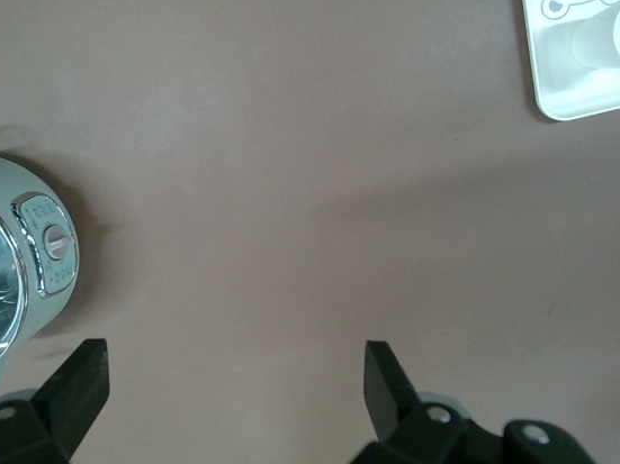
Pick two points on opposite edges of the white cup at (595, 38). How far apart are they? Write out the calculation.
Physical size ≈ 5.5 cm
Edges: (595, 15), (595, 67)
Size in the image = 67 - 15 = 52 px
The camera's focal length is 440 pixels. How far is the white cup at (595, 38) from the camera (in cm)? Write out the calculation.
Distance = focal length * physical size / size in the image = 440 * 5.5 / 52 = 46.5 cm
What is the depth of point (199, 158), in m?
0.555
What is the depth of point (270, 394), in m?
0.610
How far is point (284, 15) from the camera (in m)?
0.518
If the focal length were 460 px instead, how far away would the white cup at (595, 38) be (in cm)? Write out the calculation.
Distance = focal length * physical size / size in the image = 460 * 5.5 / 52 = 48.7 cm
